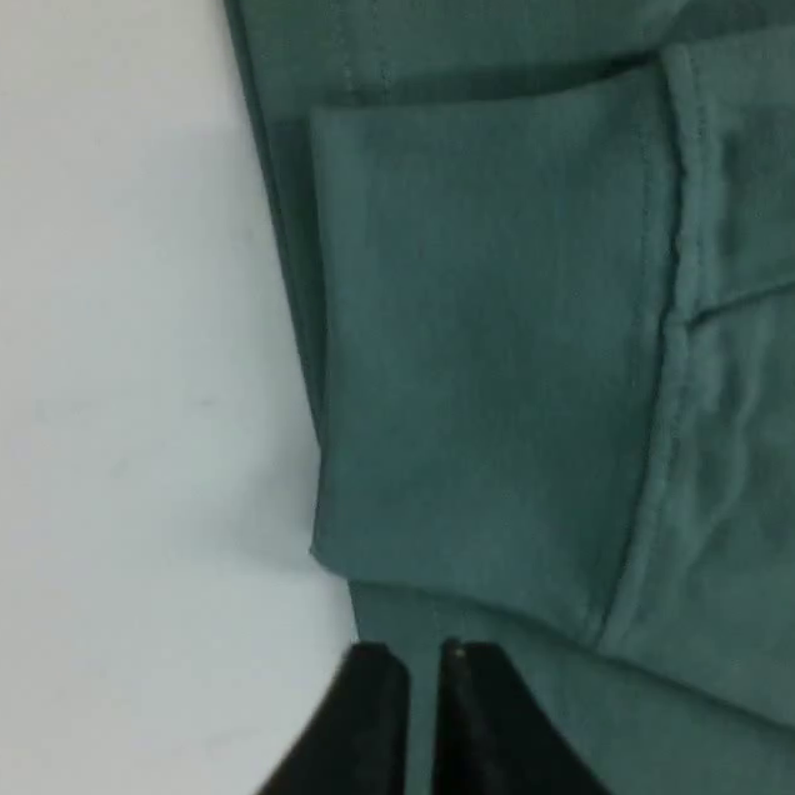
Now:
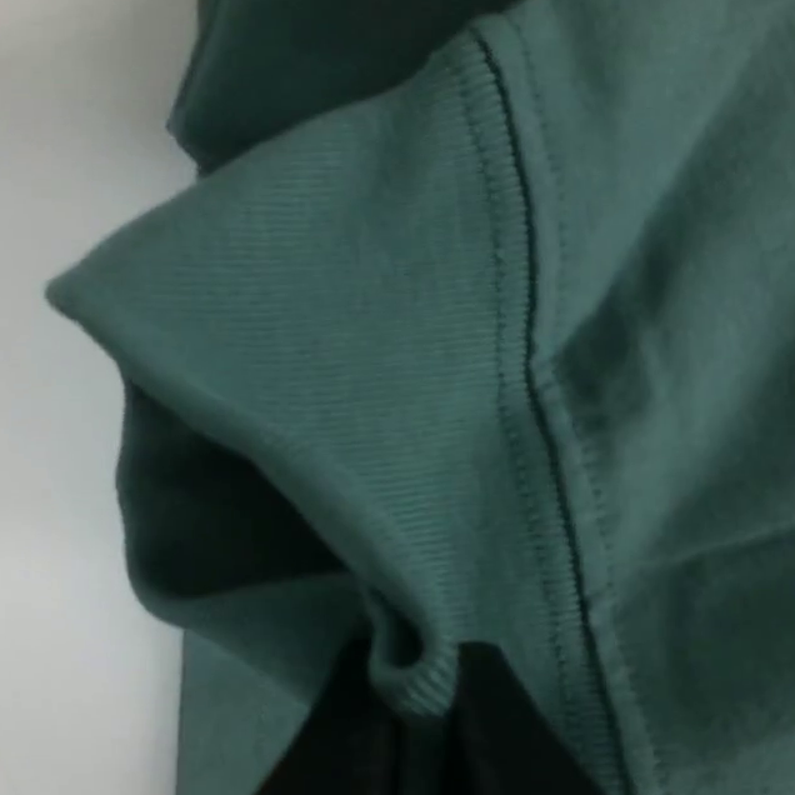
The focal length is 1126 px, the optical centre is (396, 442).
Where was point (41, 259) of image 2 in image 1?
out of view
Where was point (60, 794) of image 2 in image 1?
out of view
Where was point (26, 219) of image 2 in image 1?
out of view
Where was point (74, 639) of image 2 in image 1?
out of view
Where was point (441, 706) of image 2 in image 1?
on the gripper
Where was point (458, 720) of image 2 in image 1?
on the gripper
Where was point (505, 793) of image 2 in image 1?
on the gripper
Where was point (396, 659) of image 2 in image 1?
on the gripper
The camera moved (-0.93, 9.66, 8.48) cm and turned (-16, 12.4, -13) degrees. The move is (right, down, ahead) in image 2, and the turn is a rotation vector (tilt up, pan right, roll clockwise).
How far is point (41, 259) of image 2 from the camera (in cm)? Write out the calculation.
In image 1: out of view, so can't triangulate
Depth by eye: about 16.7 cm
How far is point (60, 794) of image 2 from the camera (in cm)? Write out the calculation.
In image 1: out of view, so can't triangulate
Depth by eye: about 21.6 cm
